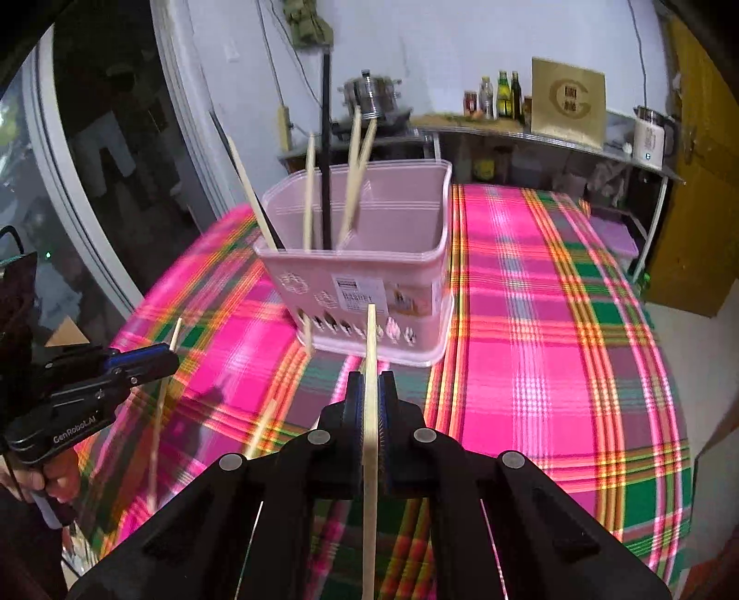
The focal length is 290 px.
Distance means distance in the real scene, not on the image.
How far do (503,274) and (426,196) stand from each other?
0.457 ft

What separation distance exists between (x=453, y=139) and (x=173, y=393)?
1.400 metres

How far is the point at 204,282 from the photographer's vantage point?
15.98 inches

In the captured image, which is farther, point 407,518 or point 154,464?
point 154,464

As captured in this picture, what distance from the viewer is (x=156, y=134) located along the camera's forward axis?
185.9 centimetres

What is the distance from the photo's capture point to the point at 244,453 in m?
0.200

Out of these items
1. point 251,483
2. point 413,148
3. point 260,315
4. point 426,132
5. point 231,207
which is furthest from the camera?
point 231,207

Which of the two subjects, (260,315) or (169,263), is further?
(169,263)

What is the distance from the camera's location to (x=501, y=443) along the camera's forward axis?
0.564ft

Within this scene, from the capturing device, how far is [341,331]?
248mm

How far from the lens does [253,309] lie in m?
0.330

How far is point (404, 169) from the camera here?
0.700 feet

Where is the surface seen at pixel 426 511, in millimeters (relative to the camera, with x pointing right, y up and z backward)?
(39, -133, -150)

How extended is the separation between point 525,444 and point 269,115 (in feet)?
4.740

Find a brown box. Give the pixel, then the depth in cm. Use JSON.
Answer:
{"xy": [568, 105], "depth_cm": 59.5}

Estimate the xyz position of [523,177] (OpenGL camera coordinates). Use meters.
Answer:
(0.760, 0.641, -1.123)

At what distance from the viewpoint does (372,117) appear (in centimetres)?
99.1

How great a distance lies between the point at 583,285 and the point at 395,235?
23.4 cm

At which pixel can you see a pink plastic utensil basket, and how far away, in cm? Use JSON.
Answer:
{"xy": [369, 259], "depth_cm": 17.2}
